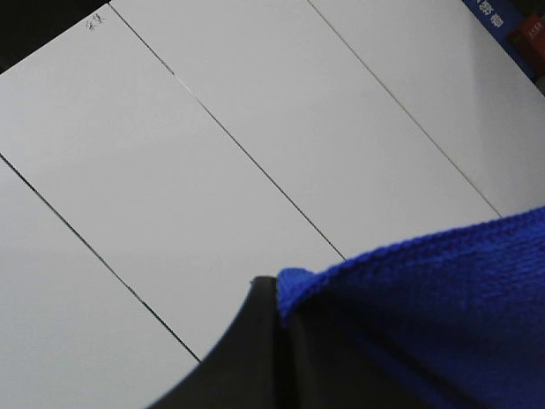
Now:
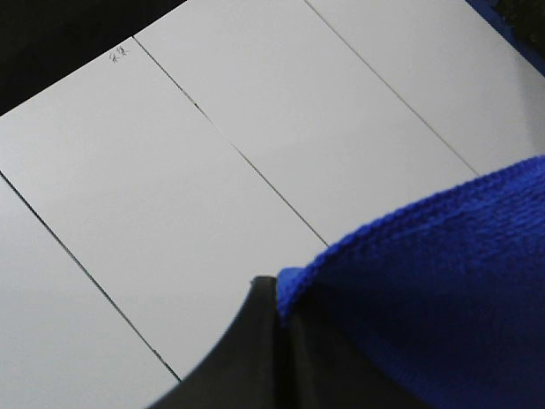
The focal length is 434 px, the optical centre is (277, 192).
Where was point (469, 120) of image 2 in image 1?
[429, 90]
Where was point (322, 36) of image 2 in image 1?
[295, 4]
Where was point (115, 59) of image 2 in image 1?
[91, 27]
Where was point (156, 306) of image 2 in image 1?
[143, 263]
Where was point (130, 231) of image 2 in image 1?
[116, 197]
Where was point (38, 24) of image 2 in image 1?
out of view
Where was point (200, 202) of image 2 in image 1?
[180, 169]
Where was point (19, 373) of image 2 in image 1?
[22, 324]
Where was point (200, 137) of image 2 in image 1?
[178, 106]
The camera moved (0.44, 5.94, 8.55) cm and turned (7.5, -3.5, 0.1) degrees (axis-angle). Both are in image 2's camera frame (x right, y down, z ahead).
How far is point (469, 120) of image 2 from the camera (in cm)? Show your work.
In image 1: (429, 90)
Lens distortion: small
With the camera's turn undone = (429, 90) rotated by (-7.5, 3.5, -0.1) degrees = (456, 147)
Parallax in y = 147 - 120 = 27 px
Pixels from centre = 147 - 192 = -45 px
Depth = (focal length * move down - pixels from centre * move ahead) / parallax = (434 * 5.94 - (-45) * 8.55) / 27 = (2577.96 - (-384.75)) / 27 = 2962.71 / 27 = 109.7 cm
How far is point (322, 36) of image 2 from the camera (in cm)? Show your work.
In image 1: (295, 4)
Lens distortion: small
With the camera's turn undone = (295, 4) rotated by (-7.5, 3.5, -0.1) degrees = (320, 68)
Parallax in y = 68 - 36 = 32 px
Pixels from centre = 68 - 192 = -124 px
Depth = (focal length * move down - pixels from centre * move ahead) / parallax = (434 * 5.94 - (-124) * 8.55) / 32 = (2577.96 - (-1060.2)) / 32 = 3638.16 / 32 = 113.7 cm
